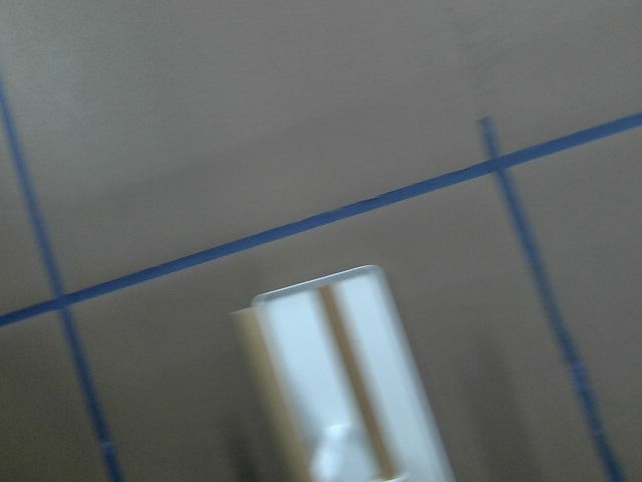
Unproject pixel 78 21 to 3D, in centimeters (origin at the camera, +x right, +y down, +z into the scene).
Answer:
(-22.3, -20.4, 42.7)

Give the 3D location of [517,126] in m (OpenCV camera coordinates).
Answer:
(0.153, -0.092, 0.366)

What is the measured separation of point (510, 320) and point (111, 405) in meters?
0.35

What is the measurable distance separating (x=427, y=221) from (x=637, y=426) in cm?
21.9

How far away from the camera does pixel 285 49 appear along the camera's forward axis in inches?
15.58

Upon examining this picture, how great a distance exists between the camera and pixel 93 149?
16.62 inches

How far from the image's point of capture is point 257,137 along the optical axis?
0.40m

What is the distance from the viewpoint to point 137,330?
413mm

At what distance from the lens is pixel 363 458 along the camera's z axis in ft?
1.25

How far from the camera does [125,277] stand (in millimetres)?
415

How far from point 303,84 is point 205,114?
9.0 cm

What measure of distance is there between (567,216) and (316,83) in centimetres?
22.6

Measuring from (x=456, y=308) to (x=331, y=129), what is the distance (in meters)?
0.18

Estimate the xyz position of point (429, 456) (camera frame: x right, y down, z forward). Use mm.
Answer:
(86, 169, 371)

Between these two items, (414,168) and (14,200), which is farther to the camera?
(14,200)

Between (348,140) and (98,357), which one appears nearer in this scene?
(348,140)

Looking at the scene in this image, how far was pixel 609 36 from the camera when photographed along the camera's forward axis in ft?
1.17

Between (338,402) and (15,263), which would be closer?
(338,402)

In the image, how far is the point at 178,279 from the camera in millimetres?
408

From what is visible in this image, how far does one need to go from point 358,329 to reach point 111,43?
1.103 feet

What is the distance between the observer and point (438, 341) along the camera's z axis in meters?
0.37
